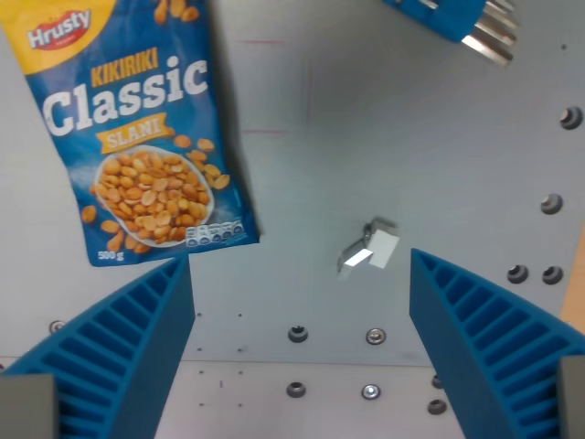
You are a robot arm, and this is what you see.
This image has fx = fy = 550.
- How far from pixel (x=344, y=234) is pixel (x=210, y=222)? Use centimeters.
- 11.0 centimeters
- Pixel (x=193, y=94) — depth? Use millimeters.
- 370 millimeters
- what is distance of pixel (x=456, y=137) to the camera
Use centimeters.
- 42.5 centimeters
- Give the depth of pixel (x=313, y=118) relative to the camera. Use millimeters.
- 417 millimeters
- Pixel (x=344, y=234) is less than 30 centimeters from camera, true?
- no
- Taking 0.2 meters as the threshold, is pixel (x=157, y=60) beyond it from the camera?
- yes
